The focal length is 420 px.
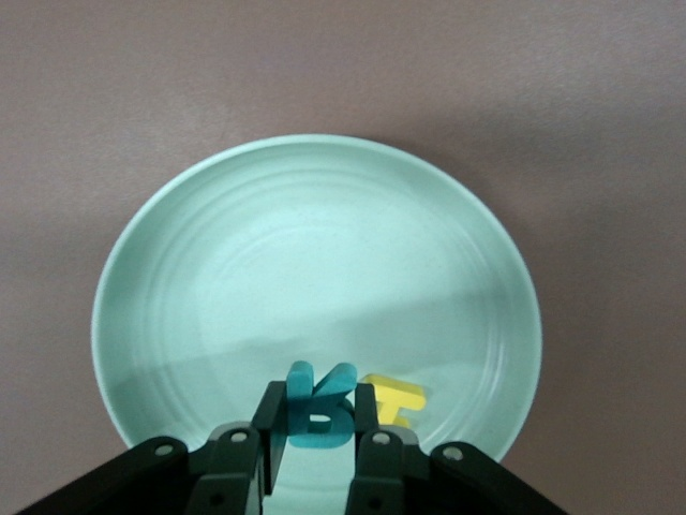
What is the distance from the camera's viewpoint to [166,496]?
0.105 meters

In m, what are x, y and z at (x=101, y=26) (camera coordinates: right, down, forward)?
(-0.104, -0.100, 0.175)

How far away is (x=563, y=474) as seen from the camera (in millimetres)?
232

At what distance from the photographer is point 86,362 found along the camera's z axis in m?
0.216

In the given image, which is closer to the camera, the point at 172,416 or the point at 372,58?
the point at 372,58

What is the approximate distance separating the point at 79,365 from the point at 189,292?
0.077 metres

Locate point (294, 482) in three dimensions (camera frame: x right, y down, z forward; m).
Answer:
(-0.028, 0.119, 0.223)

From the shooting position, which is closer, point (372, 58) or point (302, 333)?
point (372, 58)

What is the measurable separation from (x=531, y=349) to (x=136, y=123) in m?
0.202

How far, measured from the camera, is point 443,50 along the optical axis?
0.176 metres

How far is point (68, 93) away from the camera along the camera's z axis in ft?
0.596

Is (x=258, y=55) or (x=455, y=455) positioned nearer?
(x=455, y=455)

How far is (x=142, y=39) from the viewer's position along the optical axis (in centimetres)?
17.6

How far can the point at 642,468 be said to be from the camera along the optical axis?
9.04 inches

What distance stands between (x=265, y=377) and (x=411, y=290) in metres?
0.086

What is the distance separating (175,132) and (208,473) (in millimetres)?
147

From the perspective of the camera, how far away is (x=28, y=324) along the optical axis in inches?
8.29

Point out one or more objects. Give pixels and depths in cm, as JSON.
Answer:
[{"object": "teal foam letter", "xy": [318, 412], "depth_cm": 15.2}, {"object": "yellow letter", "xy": [396, 398], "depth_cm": 20.5}, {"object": "round mint-green plate", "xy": [323, 259], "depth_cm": 19.5}]
